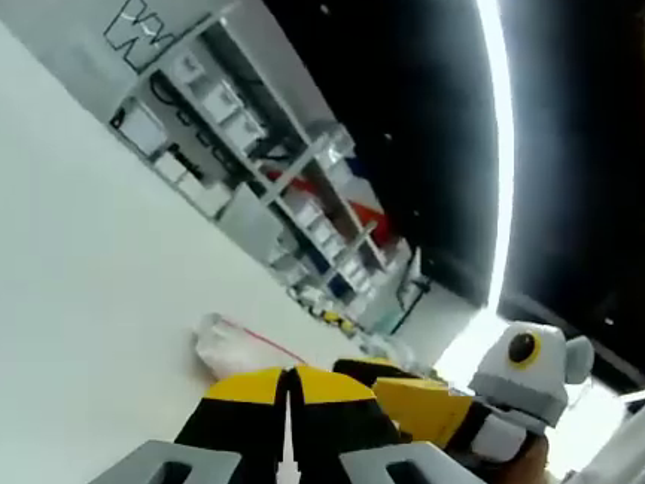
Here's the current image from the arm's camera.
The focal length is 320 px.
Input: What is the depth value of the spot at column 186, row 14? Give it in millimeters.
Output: The spot at column 186, row 14 sits about 1968 millimeters away.
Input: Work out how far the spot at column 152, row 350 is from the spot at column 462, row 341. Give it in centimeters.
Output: It comes to 528.4 centimeters.
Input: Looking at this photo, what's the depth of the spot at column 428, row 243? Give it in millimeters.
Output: 4739 millimeters.
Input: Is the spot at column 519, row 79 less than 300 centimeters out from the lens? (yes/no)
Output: Yes.
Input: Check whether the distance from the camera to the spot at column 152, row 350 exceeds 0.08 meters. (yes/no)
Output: Yes.
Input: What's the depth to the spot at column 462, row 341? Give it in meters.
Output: About 4.602 meters.
